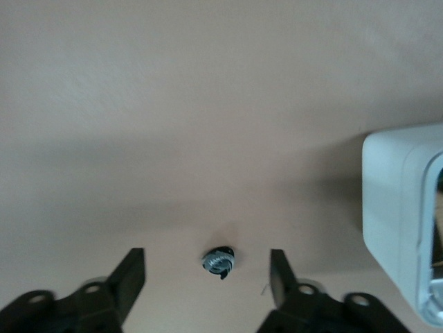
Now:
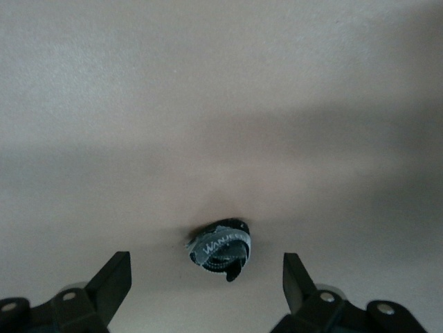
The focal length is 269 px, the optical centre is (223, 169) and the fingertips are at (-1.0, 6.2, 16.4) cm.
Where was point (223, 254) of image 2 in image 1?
[218, 266]
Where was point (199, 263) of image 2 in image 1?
[206, 269]
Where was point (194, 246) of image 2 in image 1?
[204, 260]
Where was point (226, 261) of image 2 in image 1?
[220, 270]
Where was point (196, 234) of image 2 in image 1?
[206, 254]
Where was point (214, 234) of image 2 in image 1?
[215, 255]
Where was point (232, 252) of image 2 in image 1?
[223, 266]
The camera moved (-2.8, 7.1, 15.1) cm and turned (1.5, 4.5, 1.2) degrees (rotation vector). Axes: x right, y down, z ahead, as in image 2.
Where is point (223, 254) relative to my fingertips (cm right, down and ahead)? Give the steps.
Match in image 1: (218, 266)
Lens distortion: small
With the camera's turn undone = (218, 266) rotated by (-1.5, -4.5, -1.2) degrees = (199, 275)
Parallax in x = 199 - 223 = -24 px
Pixels from centre = 199 - 223 = -24 px
Depth = (focal length · move right - pixels from centre · move ahead) / parallax = (269 · (-2.8) - (-24) · 15.1) / (-24) = (-753.2 - (-362.4)) / (-24) = -390.8 / (-24) = 16.3 cm
Right of the camera = (x - centre x) · depth / focal length = (223 - 223) · 16.3 / 269 = 0.0 cm
Down from the camera = (y - centre y) · depth / focal length = (254 - 169) · 16.3 / 269 = 5.2 cm
Offset = (right, down, depth) - fingertips = (0.0, 5.2, 16.3) - (-1.0, 6.2, 16.4) = (1.0, -1.0, -0.1) cm
Between the fingers? maybe
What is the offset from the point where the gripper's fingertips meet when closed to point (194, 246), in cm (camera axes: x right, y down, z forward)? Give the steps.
Match in image 1: (204, 260)
Lens distortion: small
With the camera's turn undone = (204, 260) rotated by (-1.5, -4.5, -1.2) degrees = (184, 269)
Parallax in y = 269 - 246 = 23 px
Pixels from centre = 269 - 169 = 100 px
Depth = (focal length · move down - pixels from centre · move ahead) / parallax = (269 · 7.1 - 100 · 15.1) / 23 = (1909.9 - 1510) / 23 = 399.9 / 23 = 17.4 cm
Right of the camera = (x - centre x) · depth / focal length = (194 - 223) · 17.4 / 269 = -1.9 cm
Down from the camera = (y - centre y) · depth / focal length = (246 - 169) · 17.4 / 269 = 5.0 cm
Offset = (right, down, depth) - fingertips = (-1.9, 5.0, 17.4) - (-1.0, 6.2, 16.4) = (-0.9, -1.2, 1.0) cm
Between the fingers? maybe
